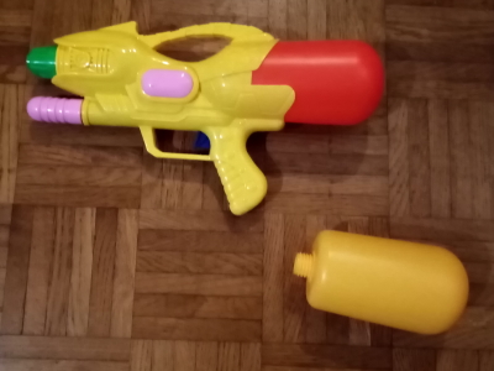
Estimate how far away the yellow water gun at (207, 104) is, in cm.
39.3
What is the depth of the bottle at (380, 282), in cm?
38.1
